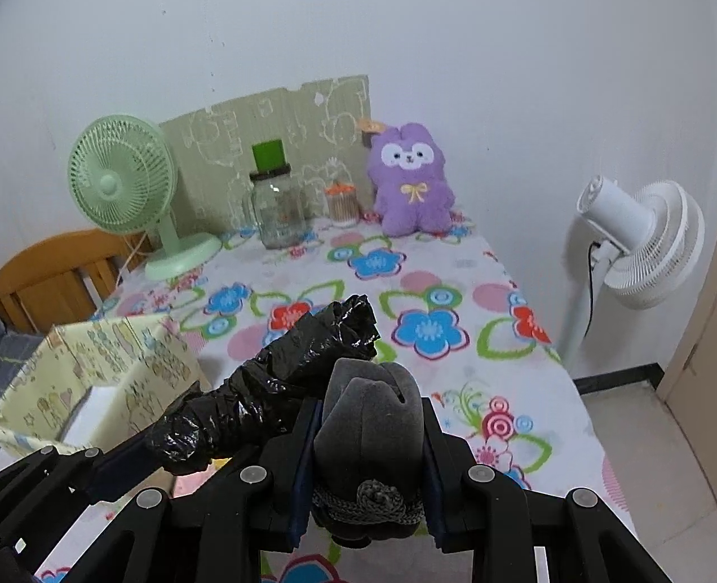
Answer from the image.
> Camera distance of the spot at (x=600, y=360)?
It's about 96.7 centimetres away.
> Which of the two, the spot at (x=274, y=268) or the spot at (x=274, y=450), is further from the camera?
Farther: the spot at (x=274, y=268)
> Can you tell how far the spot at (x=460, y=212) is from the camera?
Looks like 64.8 centimetres.
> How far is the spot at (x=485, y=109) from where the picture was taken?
It's 59.3 centimetres away.
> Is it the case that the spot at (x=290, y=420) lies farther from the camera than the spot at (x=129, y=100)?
No.
